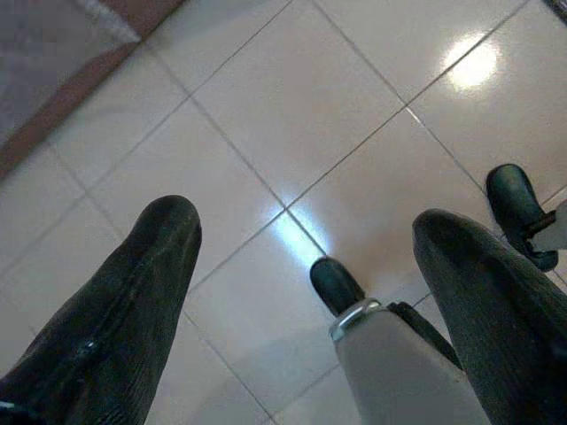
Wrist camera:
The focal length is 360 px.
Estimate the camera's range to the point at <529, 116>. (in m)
0.608
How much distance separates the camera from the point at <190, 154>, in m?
0.704
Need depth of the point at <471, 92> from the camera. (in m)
0.620
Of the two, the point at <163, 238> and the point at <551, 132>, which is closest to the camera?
point at <163, 238>
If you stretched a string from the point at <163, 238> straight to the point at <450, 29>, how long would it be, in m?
0.702
